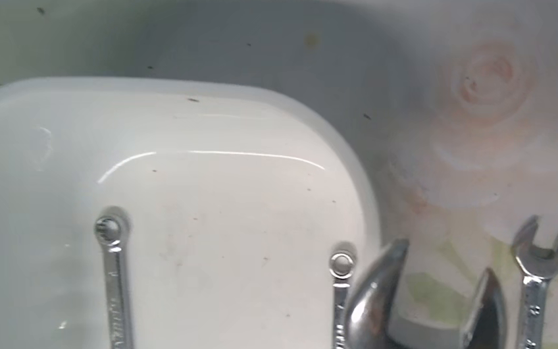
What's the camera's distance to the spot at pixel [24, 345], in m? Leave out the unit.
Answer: 0.232
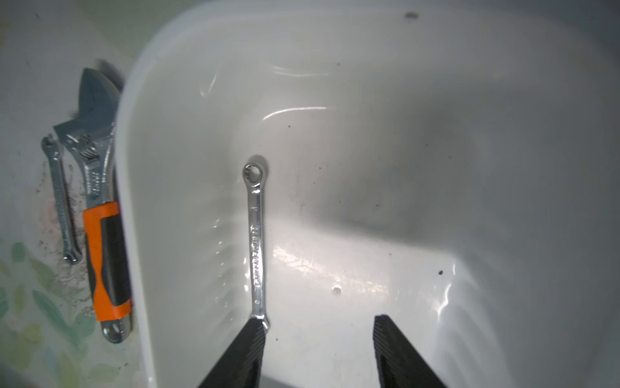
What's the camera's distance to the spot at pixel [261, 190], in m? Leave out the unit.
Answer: 0.142
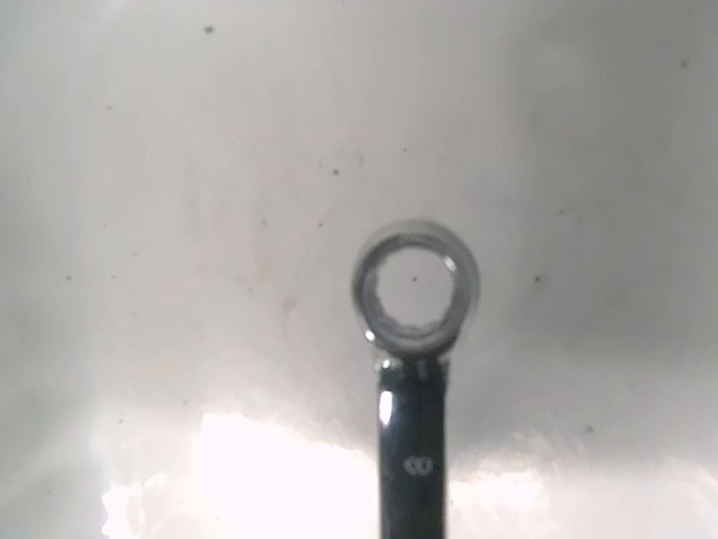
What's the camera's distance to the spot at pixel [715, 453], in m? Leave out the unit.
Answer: 0.116
